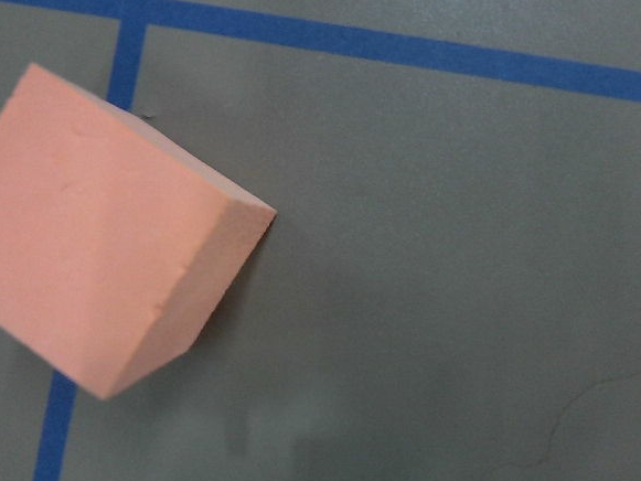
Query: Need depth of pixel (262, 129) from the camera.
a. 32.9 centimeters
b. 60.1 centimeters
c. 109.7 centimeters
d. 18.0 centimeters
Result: d. 18.0 centimeters
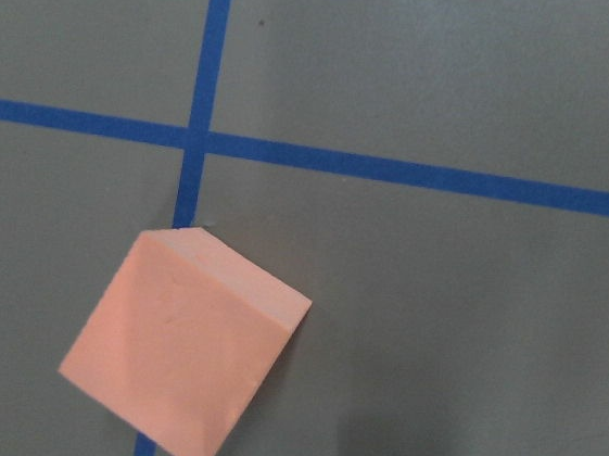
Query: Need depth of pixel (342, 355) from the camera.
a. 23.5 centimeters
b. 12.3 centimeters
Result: a. 23.5 centimeters
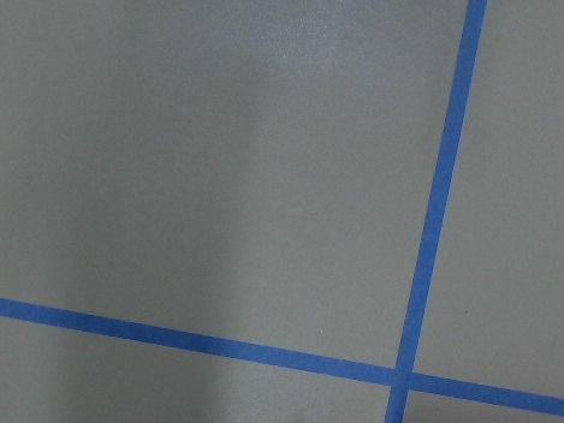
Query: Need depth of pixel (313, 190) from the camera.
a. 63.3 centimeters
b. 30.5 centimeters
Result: b. 30.5 centimeters
